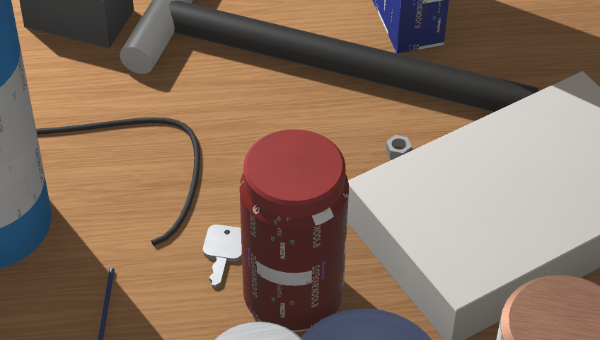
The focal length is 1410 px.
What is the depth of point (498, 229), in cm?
91.6
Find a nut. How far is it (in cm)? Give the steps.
Pixel: (397, 143)
Endpoints: (386, 150), (408, 140)
Apparent size = √((408 − 386)² + (150 − 140)²) = 24 px
Actual size ≈ 1.8 cm
Distance from the camera = focal length × actual size ÷ apparent size = 1410 × 1.8 ÷ 24 = 105.8 cm
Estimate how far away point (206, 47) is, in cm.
108.4
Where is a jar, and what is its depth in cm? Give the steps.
Pixel: (293, 228)
Endpoints: (241, 230), (346, 230)
Apparent size = 346 − 241 = 105 px
Actual size ≈ 6.3 cm
Distance from the camera = focal length × actual size ÷ apparent size = 1410 × 6.3 ÷ 105 = 84.6 cm
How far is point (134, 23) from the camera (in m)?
1.101
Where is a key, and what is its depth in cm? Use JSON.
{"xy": [222, 248], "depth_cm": 94.9}
